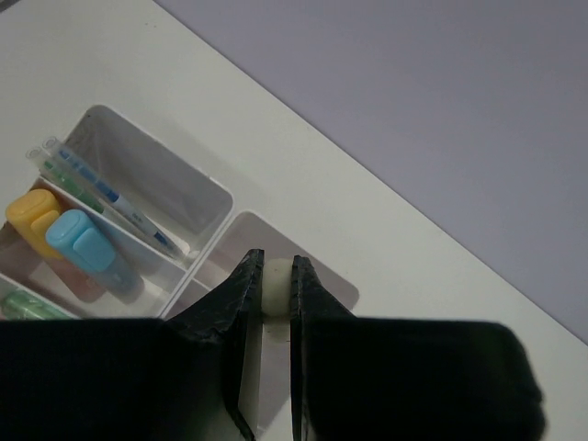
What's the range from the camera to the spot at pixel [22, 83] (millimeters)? 302 mm
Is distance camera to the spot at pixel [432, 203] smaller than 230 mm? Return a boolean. false
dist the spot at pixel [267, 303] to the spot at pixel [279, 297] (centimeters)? 0.4 cm
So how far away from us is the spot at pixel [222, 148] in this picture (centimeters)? 36.4 cm
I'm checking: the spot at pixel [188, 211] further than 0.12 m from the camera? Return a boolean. true
